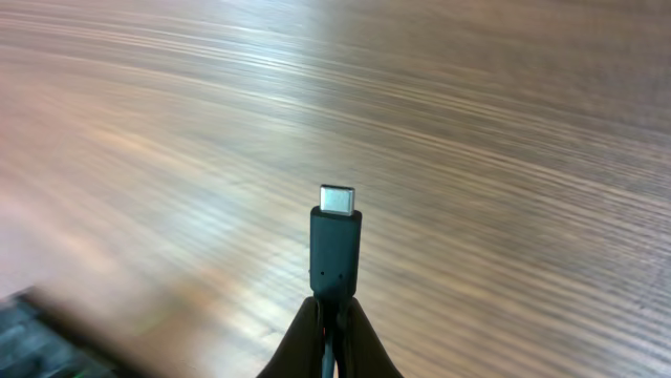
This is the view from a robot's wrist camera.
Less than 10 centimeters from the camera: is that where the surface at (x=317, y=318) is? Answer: Yes.
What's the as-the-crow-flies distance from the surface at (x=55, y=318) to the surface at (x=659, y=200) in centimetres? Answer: Approximately 49.4 centimeters.
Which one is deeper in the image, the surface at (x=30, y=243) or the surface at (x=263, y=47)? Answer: The surface at (x=30, y=243).
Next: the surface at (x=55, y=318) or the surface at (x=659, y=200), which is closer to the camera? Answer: The surface at (x=659, y=200).
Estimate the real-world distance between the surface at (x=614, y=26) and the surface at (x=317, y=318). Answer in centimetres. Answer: Approximately 16.2 centimeters.
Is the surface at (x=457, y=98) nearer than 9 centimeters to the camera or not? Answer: No.
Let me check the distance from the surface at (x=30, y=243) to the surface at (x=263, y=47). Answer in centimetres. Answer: Approximately 34.7 centimeters.
